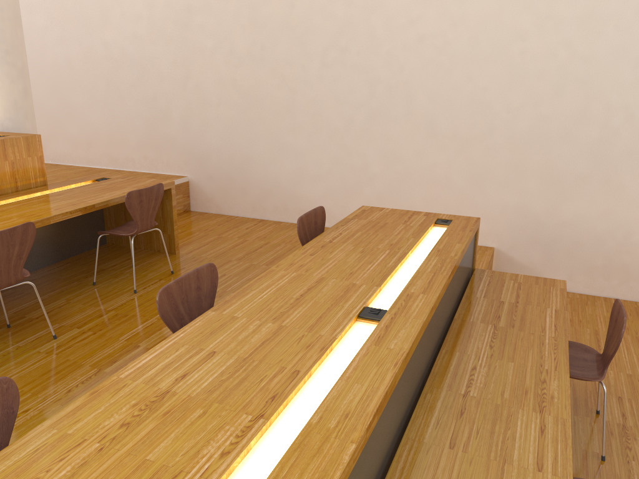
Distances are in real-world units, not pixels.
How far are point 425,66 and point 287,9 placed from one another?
136 centimetres

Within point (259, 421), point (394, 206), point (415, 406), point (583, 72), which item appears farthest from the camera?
point (394, 206)

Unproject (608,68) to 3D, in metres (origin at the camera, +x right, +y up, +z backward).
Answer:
(2.16, 1.28, -4.14)

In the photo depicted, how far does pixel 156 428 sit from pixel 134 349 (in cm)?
174

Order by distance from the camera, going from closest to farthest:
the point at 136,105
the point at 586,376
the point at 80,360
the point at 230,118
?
the point at 586,376 < the point at 80,360 < the point at 230,118 < the point at 136,105

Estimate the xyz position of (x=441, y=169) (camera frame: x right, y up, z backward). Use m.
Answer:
(1.06, 0.61, -4.81)

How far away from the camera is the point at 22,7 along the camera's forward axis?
6106 millimetres

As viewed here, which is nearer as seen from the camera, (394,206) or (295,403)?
(295,403)

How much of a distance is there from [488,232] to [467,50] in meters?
1.53

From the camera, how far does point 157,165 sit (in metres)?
5.98

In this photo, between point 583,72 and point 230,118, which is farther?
point 230,118

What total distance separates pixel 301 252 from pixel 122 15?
13.8 ft

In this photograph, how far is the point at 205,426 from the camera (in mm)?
1386

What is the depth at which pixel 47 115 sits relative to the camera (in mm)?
6384

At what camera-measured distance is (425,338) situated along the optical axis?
6.98 ft

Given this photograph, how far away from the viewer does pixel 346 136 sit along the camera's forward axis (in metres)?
5.07

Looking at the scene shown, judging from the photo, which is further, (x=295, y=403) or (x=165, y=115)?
(x=165, y=115)

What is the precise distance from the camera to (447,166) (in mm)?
4786

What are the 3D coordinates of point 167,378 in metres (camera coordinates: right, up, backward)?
(-0.44, -0.40, -1.60)

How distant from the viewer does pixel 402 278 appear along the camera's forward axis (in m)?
2.45

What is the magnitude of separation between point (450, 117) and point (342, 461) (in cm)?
388

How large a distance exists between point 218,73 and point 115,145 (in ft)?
5.18

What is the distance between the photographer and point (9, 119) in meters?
4.37
